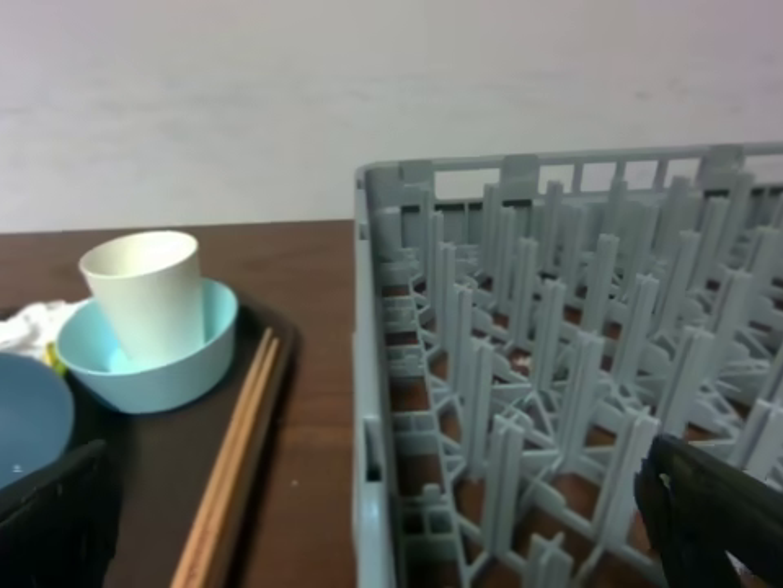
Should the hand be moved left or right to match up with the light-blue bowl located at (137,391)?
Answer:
left
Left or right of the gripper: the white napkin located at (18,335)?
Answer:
left
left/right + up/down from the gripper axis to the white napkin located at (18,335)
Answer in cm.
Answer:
25.7 cm to the left; 11.6 cm down
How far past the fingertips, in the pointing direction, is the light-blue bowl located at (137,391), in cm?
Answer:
19.9 cm
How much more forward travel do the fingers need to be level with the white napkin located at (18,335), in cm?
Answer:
26.0 cm
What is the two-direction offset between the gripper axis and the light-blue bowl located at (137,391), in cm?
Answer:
14.6 cm to the left; 12.1 cm down
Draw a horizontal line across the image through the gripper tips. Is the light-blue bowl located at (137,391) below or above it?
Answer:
above
